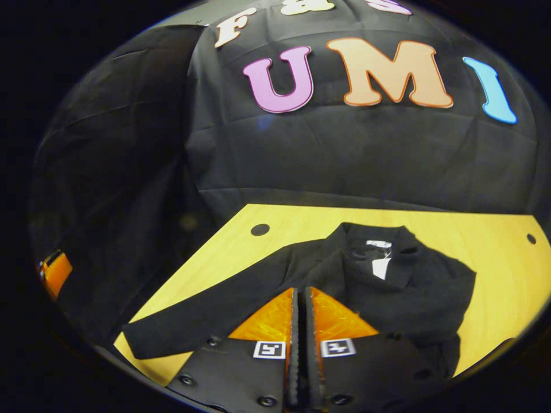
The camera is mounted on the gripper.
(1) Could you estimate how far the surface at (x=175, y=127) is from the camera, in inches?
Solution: Roughly 31.8 in from the viewpoint.
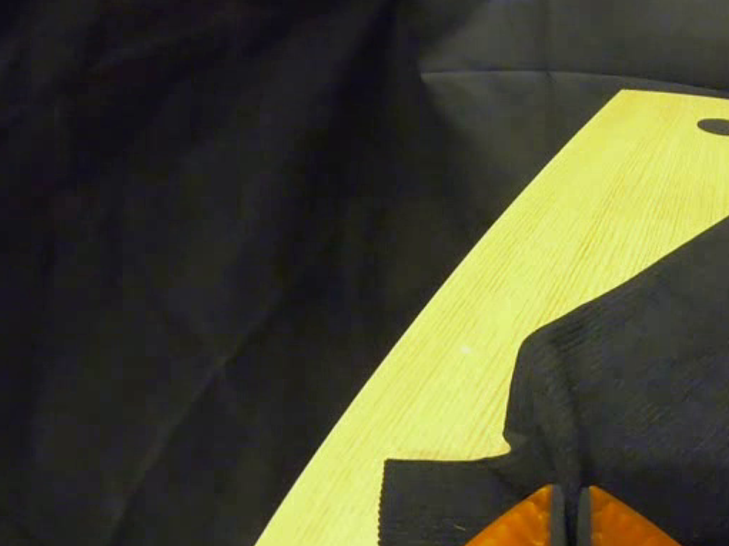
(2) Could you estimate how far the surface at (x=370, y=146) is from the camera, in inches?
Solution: Roughly 26.3 in from the viewpoint.
